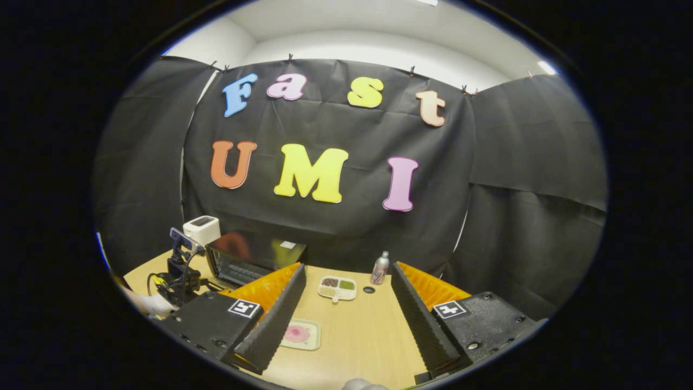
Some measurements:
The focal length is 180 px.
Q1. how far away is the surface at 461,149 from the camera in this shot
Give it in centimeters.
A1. 83.5 cm.

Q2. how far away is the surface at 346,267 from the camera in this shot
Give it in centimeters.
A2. 90.4 cm.

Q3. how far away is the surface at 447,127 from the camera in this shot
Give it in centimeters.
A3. 83.7 cm.

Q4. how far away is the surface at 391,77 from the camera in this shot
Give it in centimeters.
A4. 87.1 cm.

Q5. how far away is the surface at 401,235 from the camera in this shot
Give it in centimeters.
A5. 88.1 cm.

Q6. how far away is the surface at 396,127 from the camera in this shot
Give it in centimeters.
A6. 85.4 cm.

